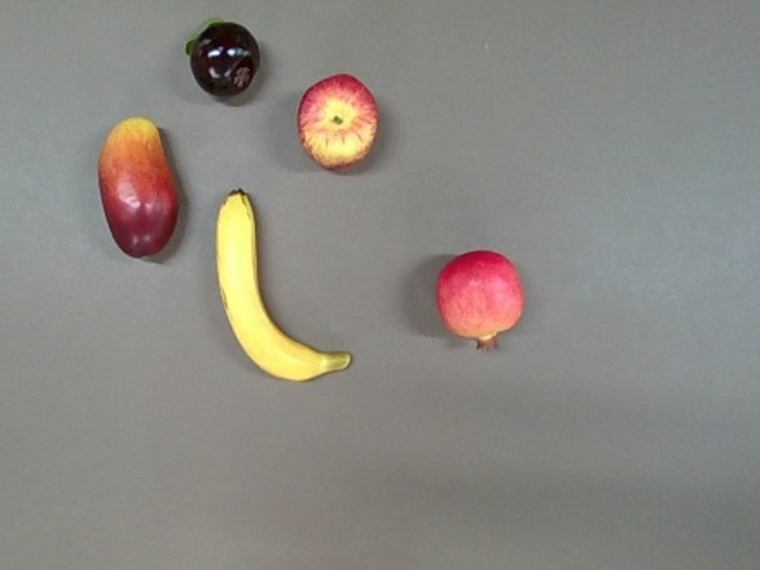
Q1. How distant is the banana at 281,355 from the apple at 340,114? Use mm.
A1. Roughly 214 millimetres.

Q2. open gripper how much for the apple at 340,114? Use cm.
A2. Roughly 6.8 centimetres.

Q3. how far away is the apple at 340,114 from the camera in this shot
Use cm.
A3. Roughly 55.5 centimetres.

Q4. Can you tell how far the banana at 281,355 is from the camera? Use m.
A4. Roughly 0.618 metres.

